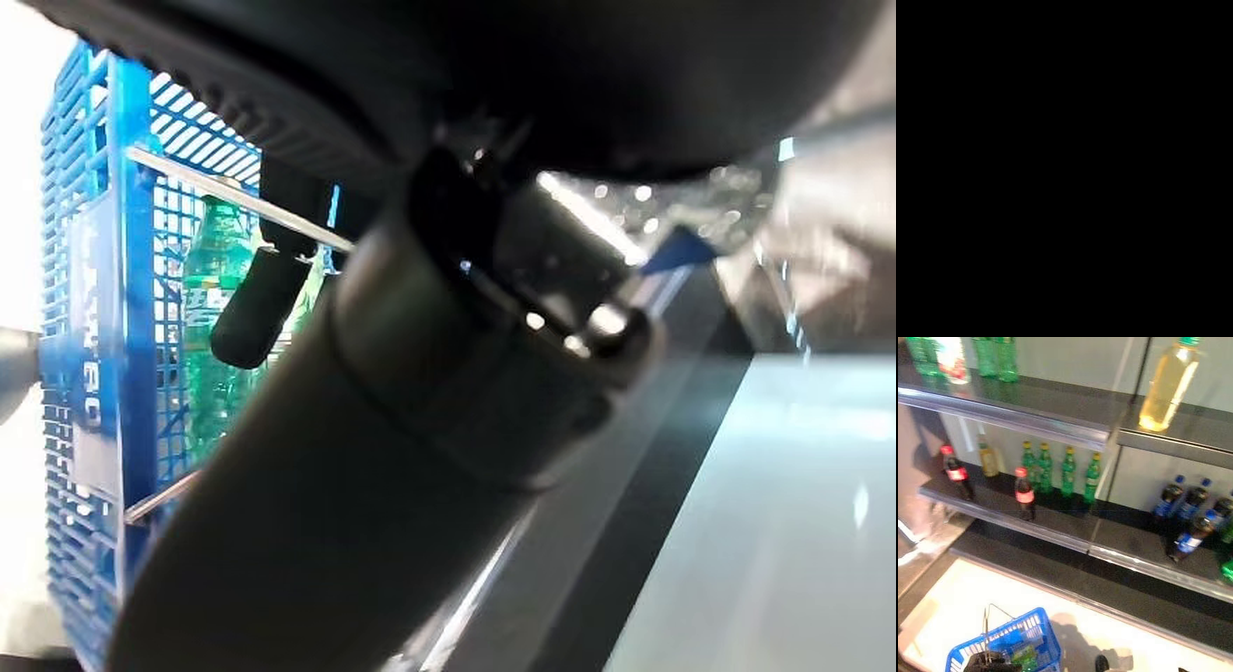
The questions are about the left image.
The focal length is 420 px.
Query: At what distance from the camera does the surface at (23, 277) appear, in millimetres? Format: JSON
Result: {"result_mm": 400}
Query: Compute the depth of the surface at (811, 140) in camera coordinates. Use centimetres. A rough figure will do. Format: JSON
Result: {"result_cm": 70}
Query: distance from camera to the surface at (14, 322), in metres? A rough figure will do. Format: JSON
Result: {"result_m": 0.39}
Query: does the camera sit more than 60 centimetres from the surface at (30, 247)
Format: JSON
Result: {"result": false}
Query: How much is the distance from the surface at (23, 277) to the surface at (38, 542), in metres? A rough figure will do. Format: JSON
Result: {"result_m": 0.26}
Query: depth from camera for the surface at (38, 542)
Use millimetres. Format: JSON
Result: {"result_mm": 397}
